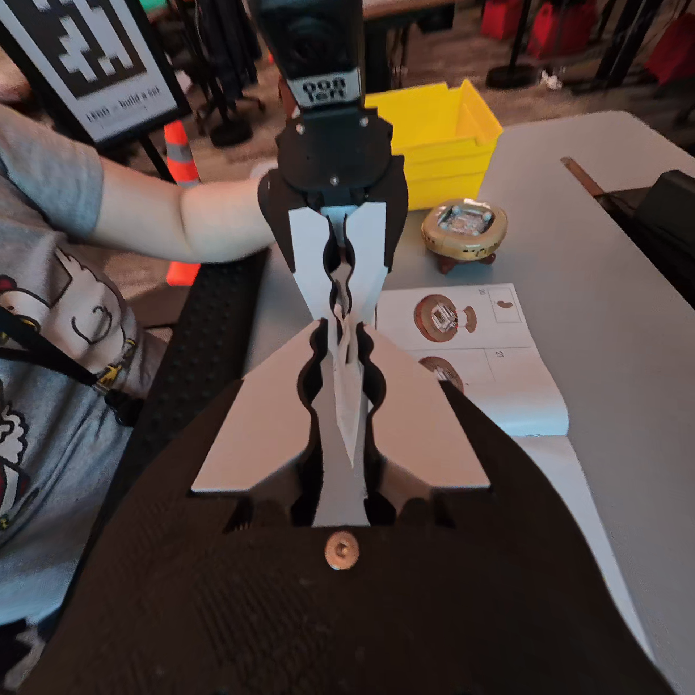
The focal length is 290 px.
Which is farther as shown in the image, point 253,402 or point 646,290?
point 646,290

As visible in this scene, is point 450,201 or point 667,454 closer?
point 667,454

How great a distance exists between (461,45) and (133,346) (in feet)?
15.570

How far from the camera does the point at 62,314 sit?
28.6 centimetres

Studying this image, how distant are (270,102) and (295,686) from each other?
3995mm

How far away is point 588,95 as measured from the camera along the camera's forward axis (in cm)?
219.5

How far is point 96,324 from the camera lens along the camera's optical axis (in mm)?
312

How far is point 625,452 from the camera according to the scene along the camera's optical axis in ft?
0.809

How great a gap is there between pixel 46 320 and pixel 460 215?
1.527 ft

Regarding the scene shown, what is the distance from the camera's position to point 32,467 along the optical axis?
0.250 m

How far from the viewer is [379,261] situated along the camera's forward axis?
179 mm

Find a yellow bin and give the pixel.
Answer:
(443, 131)

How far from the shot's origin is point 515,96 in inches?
91.94

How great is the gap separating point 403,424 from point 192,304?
0.385 meters

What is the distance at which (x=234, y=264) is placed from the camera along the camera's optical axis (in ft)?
1.379

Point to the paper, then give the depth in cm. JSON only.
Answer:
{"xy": [347, 394], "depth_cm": 17.1}

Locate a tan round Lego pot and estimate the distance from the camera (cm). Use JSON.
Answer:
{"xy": [464, 229], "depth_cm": 36.4}

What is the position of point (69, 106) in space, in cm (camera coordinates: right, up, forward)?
(-54.2, 46.9, 56.8)

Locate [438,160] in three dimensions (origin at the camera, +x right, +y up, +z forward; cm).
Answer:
(12.6, 26.0, 40.5)

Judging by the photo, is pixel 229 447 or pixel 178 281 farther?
pixel 178 281
